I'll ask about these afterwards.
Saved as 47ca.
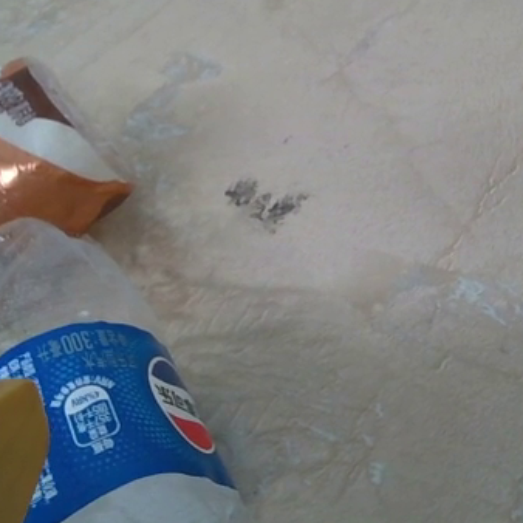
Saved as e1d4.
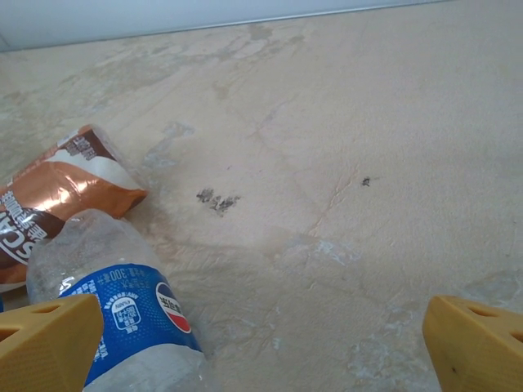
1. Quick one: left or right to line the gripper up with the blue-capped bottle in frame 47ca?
left
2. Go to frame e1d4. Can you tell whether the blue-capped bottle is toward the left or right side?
left
